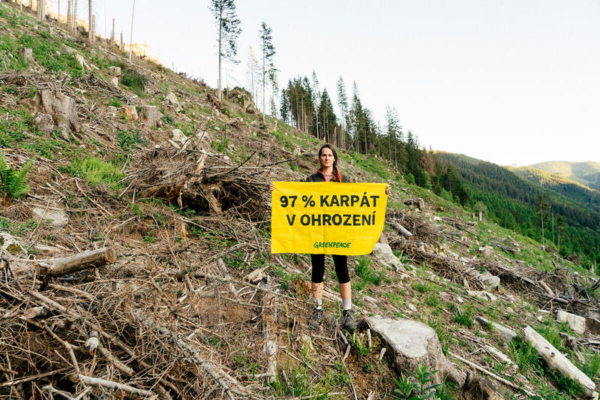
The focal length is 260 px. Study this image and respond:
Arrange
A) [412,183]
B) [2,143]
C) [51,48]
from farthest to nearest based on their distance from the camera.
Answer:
[412,183], [51,48], [2,143]

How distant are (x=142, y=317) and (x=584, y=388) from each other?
5.57 metres

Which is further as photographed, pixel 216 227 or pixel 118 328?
pixel 216 227

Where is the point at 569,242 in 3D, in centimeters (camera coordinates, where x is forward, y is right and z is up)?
(5684, 5885, -917)

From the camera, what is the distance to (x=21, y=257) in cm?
261

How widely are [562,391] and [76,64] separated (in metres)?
16.3

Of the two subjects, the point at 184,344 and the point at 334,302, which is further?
the point at 334,302

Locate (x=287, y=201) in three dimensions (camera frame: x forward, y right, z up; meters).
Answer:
(3.69, -0.18, -0.02)

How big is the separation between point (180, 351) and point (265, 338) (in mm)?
950

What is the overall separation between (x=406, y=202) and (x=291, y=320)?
51.1 ft

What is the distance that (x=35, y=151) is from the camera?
4.98 metres

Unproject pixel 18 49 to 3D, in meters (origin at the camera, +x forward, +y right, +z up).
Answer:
(9.18, -9.93, 5.31)

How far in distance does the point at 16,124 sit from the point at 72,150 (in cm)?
109

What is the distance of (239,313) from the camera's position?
318 centimetres

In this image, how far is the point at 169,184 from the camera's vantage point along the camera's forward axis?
4941mm

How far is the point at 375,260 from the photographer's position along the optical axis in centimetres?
643

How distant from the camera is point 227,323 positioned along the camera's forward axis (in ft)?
8.85

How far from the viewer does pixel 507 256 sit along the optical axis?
13.1m

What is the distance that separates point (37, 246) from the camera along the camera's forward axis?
115 inches

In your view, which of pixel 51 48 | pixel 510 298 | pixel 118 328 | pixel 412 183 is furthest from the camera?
pixel 412 183

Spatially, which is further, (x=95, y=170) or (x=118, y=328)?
(x=95, y=170)

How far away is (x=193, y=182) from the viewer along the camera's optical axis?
5090 millimetres

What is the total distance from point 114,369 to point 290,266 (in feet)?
10.4
